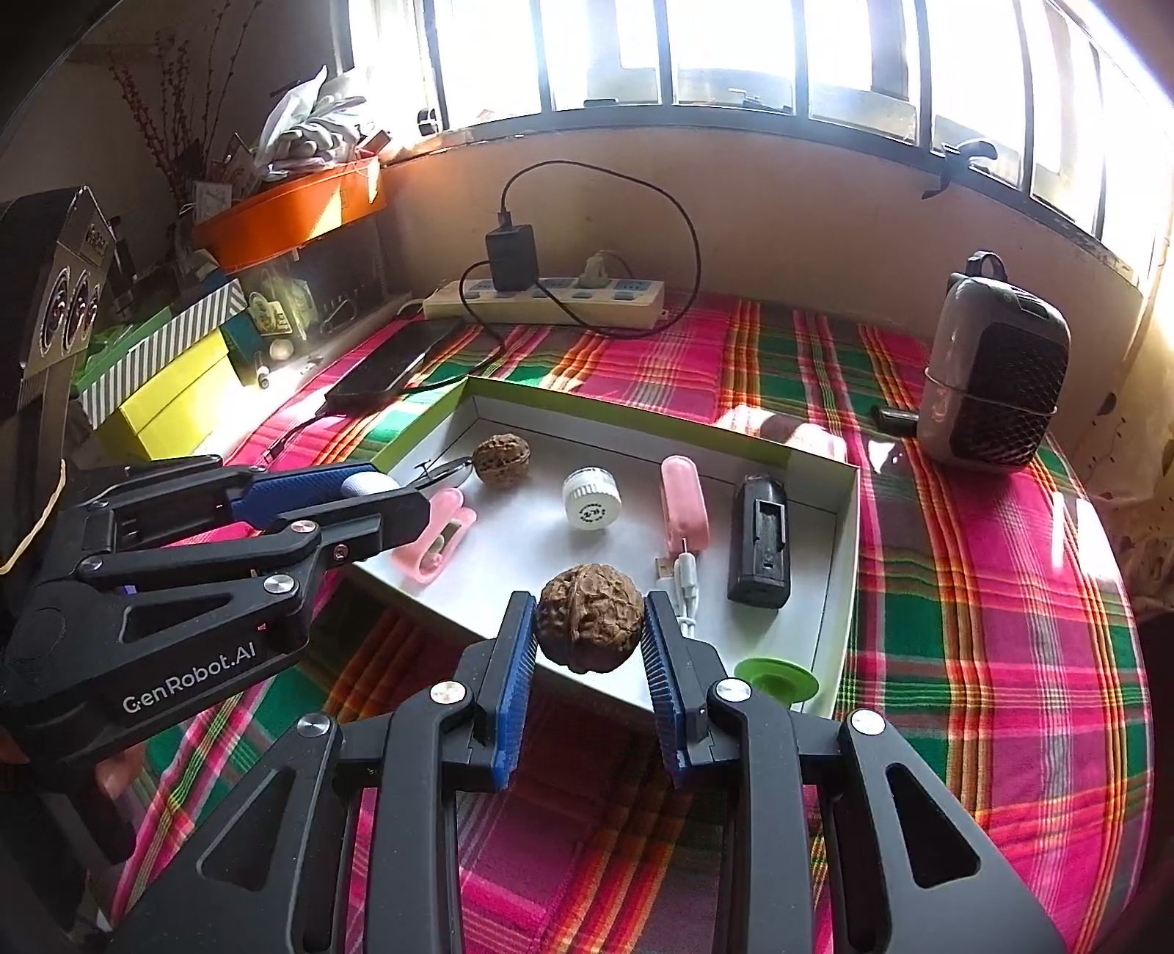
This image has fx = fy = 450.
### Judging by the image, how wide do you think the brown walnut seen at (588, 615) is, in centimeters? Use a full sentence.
The physical width of the brown walnut seen at (588, 615) comes out to 2.7 centimeters.

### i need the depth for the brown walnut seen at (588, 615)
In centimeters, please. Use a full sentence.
The camera is separated from the brown walnut seen at (588, 615) by 10.5 centimeters.

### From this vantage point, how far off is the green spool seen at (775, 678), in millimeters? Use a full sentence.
The green spool seen at (775, 678) sits 139 millimeters from the camera.

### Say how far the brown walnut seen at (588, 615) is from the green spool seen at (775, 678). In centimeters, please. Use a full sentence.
Measured in 3D, the distance from the brown walnut seen at (588, 615) to the green spool seen at (775, 678) is 8.3 centimeters.

